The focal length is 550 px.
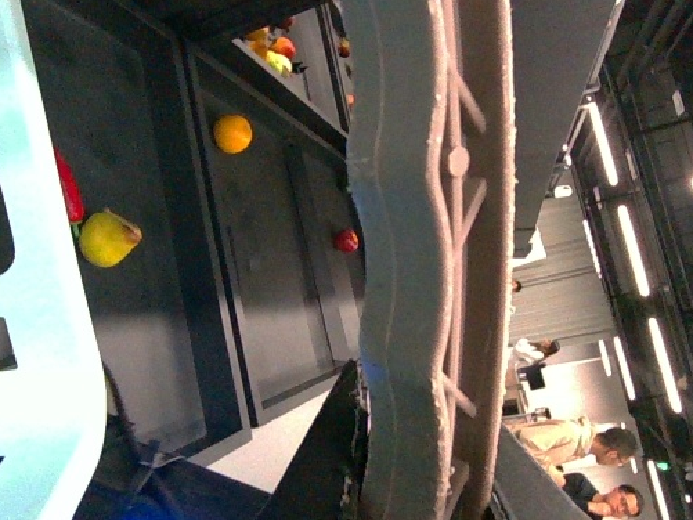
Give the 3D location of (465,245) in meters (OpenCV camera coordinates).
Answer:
(0.015, -0.002, 0.069)

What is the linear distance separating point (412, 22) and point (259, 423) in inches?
36.43

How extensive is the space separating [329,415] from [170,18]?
3.380 ft

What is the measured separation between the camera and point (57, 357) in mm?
239

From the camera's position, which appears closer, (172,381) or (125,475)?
(125,475)

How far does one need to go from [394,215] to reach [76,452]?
21.7cm

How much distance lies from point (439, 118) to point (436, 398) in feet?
0.107

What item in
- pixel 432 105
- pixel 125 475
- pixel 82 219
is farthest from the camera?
pixel 82 219

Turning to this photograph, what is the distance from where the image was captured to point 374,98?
6.7 centimetres

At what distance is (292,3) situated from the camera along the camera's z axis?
39.52 inches

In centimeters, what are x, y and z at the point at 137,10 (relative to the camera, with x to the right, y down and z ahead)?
(-33.5, -40.1, 88.1)

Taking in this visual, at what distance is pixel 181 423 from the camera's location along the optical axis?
828mm

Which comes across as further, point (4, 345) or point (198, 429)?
point (198, 429)

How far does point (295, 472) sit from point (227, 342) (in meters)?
0.853

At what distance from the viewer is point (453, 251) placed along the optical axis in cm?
6.5

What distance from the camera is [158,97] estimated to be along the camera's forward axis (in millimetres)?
957

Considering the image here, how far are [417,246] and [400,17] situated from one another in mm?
27

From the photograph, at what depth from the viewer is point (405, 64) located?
0.211ft

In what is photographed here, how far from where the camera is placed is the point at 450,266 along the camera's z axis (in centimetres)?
6.5

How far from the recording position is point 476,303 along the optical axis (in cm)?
6.9

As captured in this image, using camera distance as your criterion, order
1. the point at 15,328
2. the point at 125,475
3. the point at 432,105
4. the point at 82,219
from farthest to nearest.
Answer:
the point at 82,219 → the point at 125,475 → the point at 15,328 → the point at 432,105

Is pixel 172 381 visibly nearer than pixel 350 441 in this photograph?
No

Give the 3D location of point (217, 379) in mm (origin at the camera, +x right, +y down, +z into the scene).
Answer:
(-207, 193, 886)
